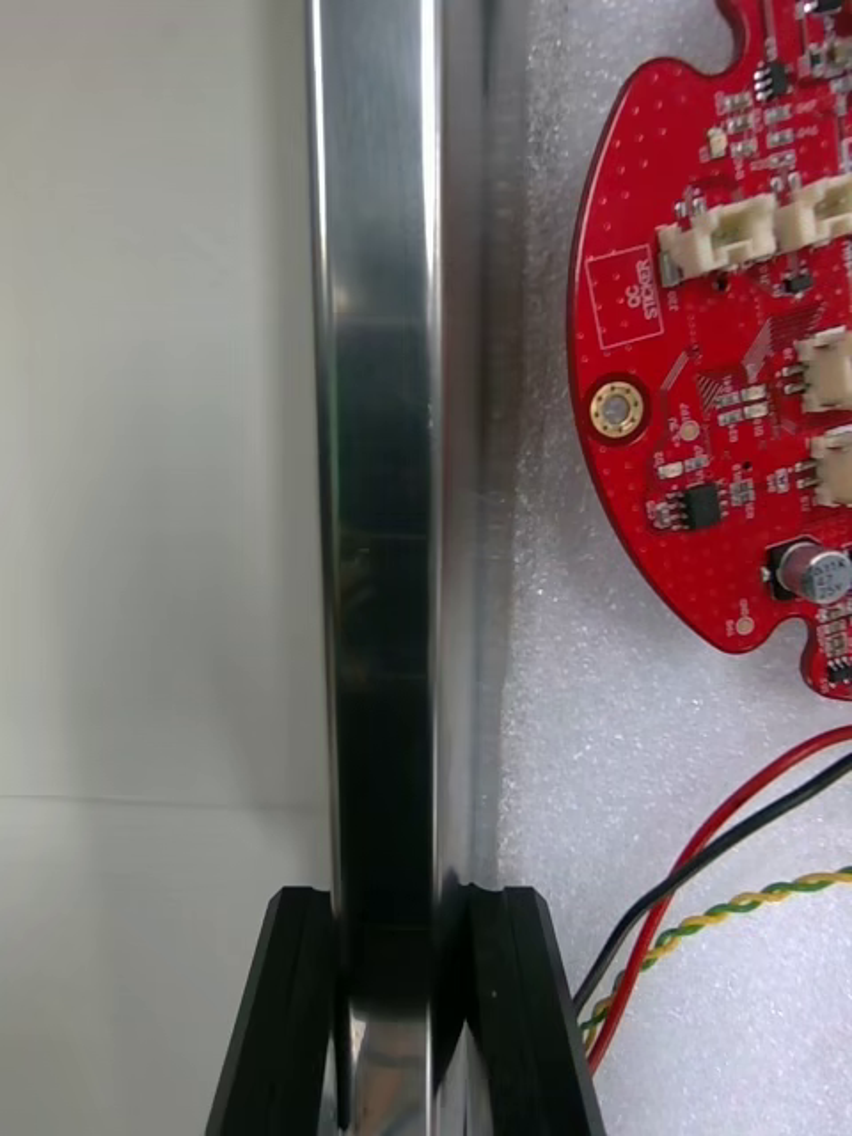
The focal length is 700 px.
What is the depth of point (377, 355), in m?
0.067
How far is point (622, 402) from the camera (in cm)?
7.4
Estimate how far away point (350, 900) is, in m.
0.082
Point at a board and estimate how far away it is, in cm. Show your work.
Position in the image: (712, 391)
Endpoints: (709, 73), (709, 641)
Size in the image = 641 − 73 = 568 px
Actual size ≈ 5.9 cm
Depth = focal length × actual size ÷ size in the image = 700 × 5.9 ÷ 568 = 7.3 cm
